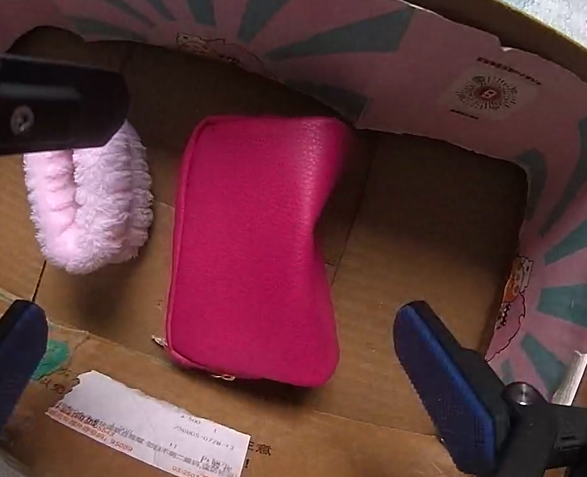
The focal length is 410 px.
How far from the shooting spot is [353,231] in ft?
0.582

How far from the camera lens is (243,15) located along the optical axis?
0.130m

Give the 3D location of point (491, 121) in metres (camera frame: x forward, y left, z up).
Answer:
(0.144, -0.080, 0.042)

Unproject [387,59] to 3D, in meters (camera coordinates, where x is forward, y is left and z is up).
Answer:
(0.125, -0.033, 0.058)

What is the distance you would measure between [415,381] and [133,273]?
130 millimetres

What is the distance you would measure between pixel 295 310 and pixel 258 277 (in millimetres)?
18

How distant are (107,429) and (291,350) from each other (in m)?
0.067

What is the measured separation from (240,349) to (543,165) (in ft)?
0.487

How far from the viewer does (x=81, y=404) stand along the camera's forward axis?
115 millimetres

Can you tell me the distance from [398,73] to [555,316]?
0.106 meters

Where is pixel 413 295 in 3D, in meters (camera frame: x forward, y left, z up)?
(0.177, -0.054, -0.026)

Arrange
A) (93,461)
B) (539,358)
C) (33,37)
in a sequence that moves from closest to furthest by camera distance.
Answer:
(93,461), (539,358), (33,37)

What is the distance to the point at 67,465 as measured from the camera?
8.9 centimetres

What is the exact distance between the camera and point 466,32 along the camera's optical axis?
0.099 metres

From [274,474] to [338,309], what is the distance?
7.8 centimetres

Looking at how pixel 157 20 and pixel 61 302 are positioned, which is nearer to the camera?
pixel 157 20

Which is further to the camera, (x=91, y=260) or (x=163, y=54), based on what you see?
(x=163, y=54)

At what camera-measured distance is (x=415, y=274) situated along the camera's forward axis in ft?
0.581

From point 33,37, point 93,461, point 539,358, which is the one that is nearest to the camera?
point 93,461

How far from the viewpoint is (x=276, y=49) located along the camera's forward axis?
146mm

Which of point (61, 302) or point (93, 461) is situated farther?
point (61, 302)

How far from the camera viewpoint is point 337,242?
17.7cm

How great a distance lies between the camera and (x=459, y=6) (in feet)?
0.307
